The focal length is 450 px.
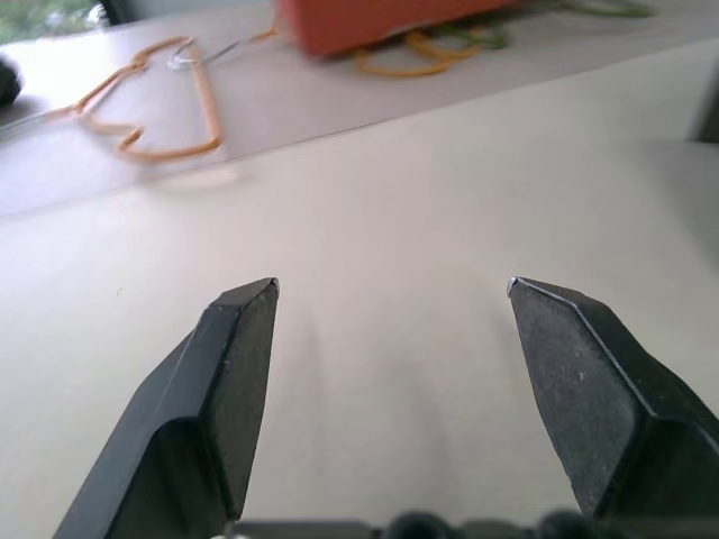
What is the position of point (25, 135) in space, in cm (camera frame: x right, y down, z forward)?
(-20.2, -8.1, 26.5)

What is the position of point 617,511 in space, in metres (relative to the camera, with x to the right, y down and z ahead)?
(0.039, 0.037, 0.067)

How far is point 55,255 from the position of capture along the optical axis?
6.84 inches

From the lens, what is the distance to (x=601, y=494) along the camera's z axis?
0.068 m

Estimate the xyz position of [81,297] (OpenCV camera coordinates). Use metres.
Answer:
(-0.097, 0.010, 0.154)

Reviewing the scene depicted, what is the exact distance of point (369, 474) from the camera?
0.101 m

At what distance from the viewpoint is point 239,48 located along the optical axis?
0.343m

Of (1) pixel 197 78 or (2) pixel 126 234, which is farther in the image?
(1) pixel 197 78

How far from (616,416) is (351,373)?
70mm

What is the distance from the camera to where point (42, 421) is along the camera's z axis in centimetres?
11.8

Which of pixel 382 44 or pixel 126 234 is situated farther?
pixel 382 44

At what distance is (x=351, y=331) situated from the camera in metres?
0.132

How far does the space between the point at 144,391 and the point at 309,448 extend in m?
0.052

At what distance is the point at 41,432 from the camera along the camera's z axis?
116mm

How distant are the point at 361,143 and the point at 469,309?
11.4cm

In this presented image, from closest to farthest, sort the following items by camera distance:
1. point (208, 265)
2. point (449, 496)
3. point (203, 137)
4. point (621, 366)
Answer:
point (621, 366), point (449, 496), point (208, 265), point (203, 137)

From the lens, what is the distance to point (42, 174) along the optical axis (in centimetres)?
22.6

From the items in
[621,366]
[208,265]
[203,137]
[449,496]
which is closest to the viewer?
[621,366]

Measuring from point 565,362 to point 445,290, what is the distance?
62mm

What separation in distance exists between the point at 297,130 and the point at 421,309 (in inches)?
5.34

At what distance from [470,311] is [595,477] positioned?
0.066 meters

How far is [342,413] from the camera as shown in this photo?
0.370ft
